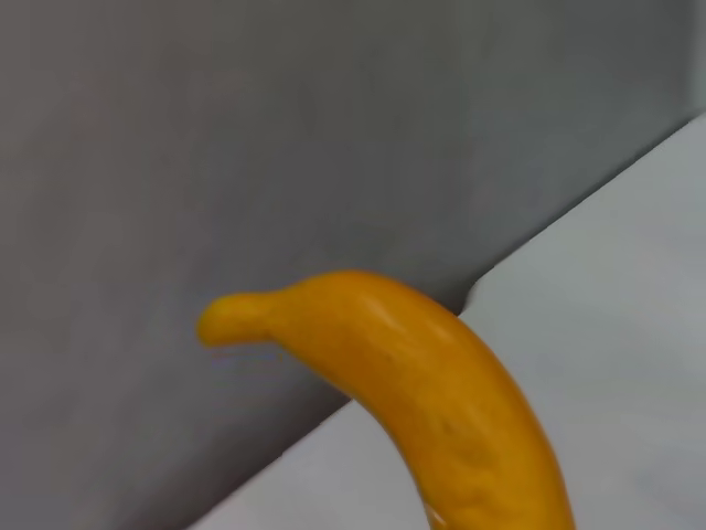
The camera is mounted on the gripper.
- point [633, 320] depth (from camera) (meters): 0.598
- point [318, 489] depth (from camera) (meters): 0.588
- closer to viewer point [365, 195] vs point [564, 194]: point [365, 195]
- lens-to-point [134, 448] distance (meters): 0.628
